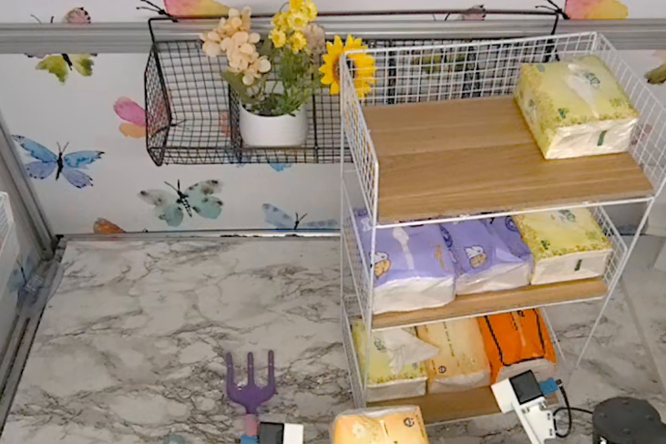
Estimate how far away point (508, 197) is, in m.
0.698
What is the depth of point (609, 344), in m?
1.094
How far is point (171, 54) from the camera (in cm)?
94.9
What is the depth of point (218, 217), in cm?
125.0
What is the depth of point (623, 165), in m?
0.735
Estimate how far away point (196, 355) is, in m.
1.080
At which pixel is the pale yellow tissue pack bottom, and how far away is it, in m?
(383, 353), 1.000 m
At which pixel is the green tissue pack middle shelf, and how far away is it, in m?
(575, 245), 0.801 m
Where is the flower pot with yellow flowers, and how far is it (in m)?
(269, 69), 0.867 m
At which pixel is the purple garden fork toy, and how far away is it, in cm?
(251, 396), 102.6 cm
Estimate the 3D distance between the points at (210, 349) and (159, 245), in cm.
25.5
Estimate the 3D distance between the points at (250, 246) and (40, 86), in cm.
41.7
